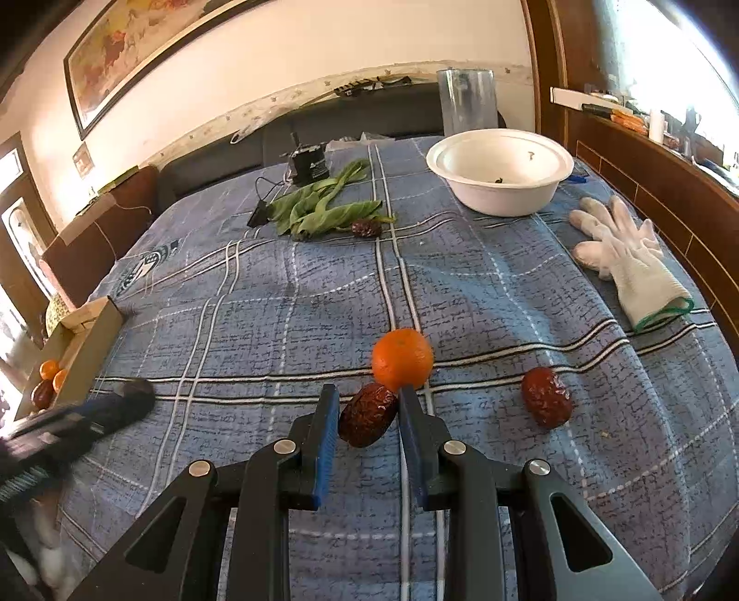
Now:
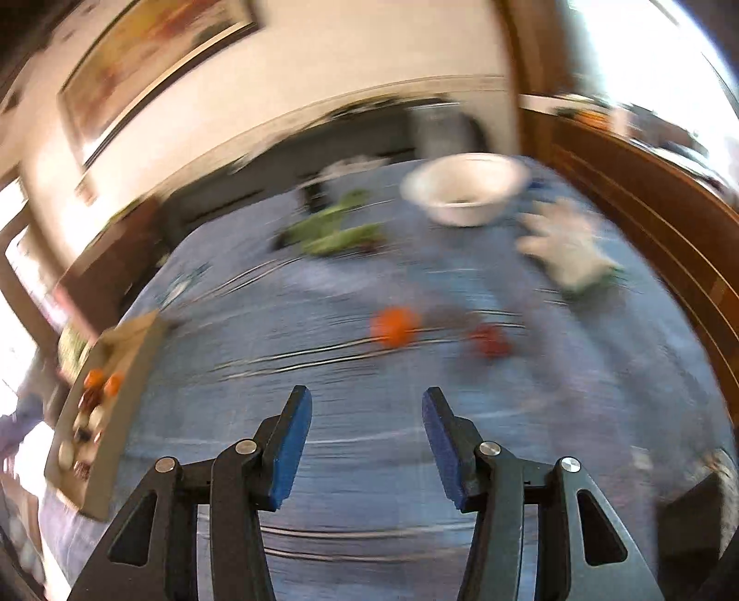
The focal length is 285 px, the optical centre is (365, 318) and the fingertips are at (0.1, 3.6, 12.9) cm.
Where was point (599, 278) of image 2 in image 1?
[674, 310]
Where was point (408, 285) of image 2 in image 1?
[418, 291]
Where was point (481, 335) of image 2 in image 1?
[530, 385]
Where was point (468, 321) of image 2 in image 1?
[503, 356]
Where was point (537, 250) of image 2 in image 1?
[600, 262]
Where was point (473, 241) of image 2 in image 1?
[506, 235]
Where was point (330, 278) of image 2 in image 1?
[311, 268]
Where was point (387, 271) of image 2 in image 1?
[390, 266]
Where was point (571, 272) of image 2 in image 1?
[643, 298]
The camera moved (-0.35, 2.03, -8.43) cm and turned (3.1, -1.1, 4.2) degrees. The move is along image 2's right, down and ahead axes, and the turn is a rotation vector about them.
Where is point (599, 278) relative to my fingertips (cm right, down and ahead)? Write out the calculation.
Match in image 1: (674, 310)
Lens distortion: too large to triangulate
Estimated depth: about 19.3 cm
Right of the camera: about 21.5 cm
Down from the camera: about -3.7 cm
From the fingertips = (right, down, depth) - fingertips = (21.5, -3.7, 19.3) - (0.1, 3.6, 12.9) = (21.4, -7.3, 6.4) cm
If I closed now, would that point be between the fingertips? no
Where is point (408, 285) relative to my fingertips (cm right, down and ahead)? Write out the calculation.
Match in image 1: (418, 291)
Lens distortion: small
Corrected for the turn = (418, 291) rotated by (-3.1, 1.1, -4.2) degrees = (422, 302)
Parallax in y = 302 - 285 = 17 px
Pixels from centre = 302 - 318 = -16 px
Depth = (focal length * move down - pixels from centre * move ahead) / parallax = (285 * 2.03 - (-16) * (-8.43)) / 17 = (578.55 - 134.88) / 17 = 443.67 / 17 = 26.1 cm
Right of the camera = (x - centre x) * depth / focal length = (408 - 365) * 26.1 / 285 = 3.9 cm
Down from the camera = (y - centre y) * depth / focal length = (285 - 318) * 26.1 / 285 = -3.0 cm
From the fingertips = (right, down, depth) - fingertips = (3.9, -3.0, 26.1) - (0.1, 3.6, 12.9) = (3.8, -6.6, 13.2) cm
If I closed now, would that point be between the fingertips? no
